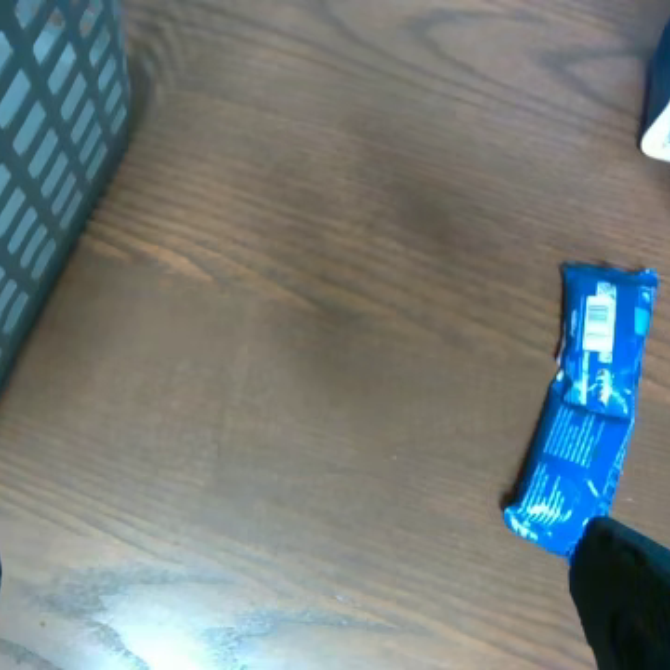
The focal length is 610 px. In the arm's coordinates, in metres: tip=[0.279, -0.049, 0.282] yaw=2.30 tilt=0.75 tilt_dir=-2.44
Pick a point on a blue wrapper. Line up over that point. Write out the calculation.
Blue wrapper: pixel (587, 410)
Where the gripper would land: (262, 524)
Error right in the picture ≈ 0.201 m
Error up in the picture ≈ 0.070 m
Picture right, in the arm's axes = (cos(yaw), sin(yaw)) = (cos(2.30), sin(2.30)) = (-0.666, 0.746)
Picture up, in the arm's axes = (-sin(yaw), cos(yaw)) = (-0.746, -0.666)
Move = error right × picture right + error up × picture up = 0.201 × (-0.666, 0.746) + 0.070 × (-0.746, -0.666) = (-0.186, 0.103) m
Target = tip + move = (0.279, -0.049) + (-0.186, 0.103) = (0.093, 0.054) m
Distance to move = √((-0.186)² + 0.103²) = 0.213 m
Lined up to begin with (within 0.02 m)? 0.213 ≥ 0.02, so no
